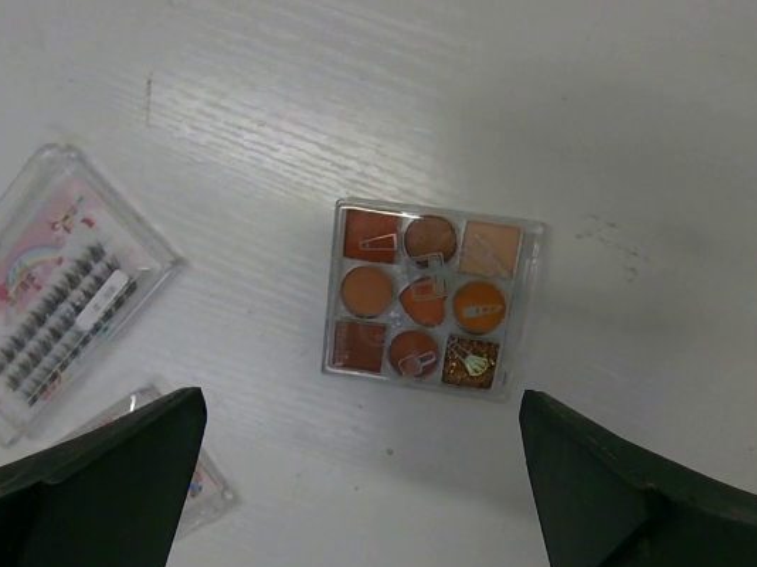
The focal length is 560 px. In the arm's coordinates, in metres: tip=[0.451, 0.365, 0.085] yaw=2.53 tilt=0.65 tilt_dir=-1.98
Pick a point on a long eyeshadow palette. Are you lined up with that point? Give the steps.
Long eyeshadow palette: pixel (430, 289)
Spot straight below the gripper: (391, 345)
Gap right in the picture ≈ 0.014 m
Gap up in the picture ≈ 0.022 m
Picture right, in the arm's axes = (cos(yaw), sin(yaw)) = (cos(2.53), sin(2.53)) = (-0.819, 0.574)
Picture up, in the arm's axes = (-sin(yaw), cos(yaw)) = (-0.574, -0.819)
Move = gap right * picture right + gap up * picture up = 0.014 * (-0.819, 0.574) + 0.022 * (-0.574, -0.819) = (-0.024, -0.010) m
Target = tip + move = (0.451, 0.365) + (-0.024, -0.010) = (0.427, 0.355) m
Length of the move = sqrt((-0.024)^2 + (-0.010)^2) = 0.026 m
Lined up (within 0.02 m)? 0.026 >= 0.02, so no
